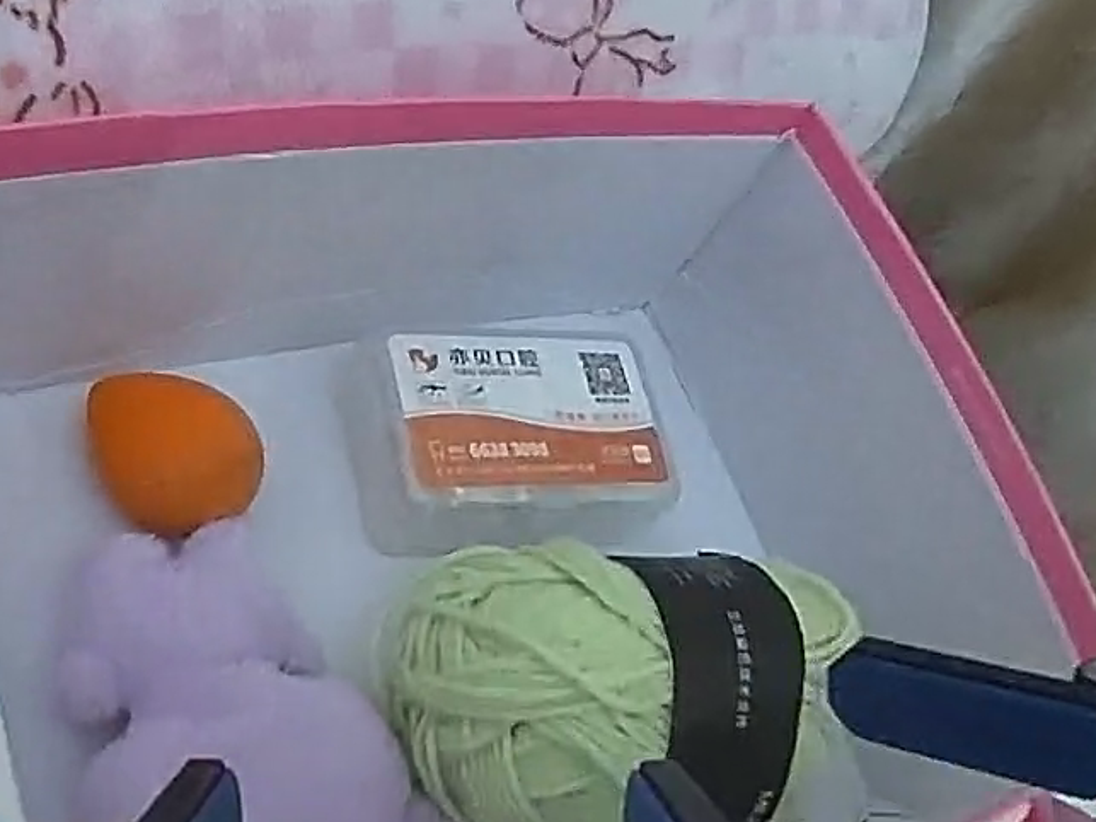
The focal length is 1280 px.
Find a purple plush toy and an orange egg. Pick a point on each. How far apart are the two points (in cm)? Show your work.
Purple plush toy: at (186, 652), depth ≈ 28.7 cm
Orange egg: at (176, 452), depth ≈ 31.0 cm
Offset across the image ≈ 4.7 cm
Depth offset = 31.0 - 28.7 = 2.3 cm
Total distance = √(offset across the image² + depth offset²) = √(4.7² + 2.3²) = 5.2 cm
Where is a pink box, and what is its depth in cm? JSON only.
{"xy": [839, 437], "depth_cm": 36.5}
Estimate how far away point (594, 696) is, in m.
0.273
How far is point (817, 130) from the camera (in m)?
0.347
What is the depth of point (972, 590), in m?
0.327
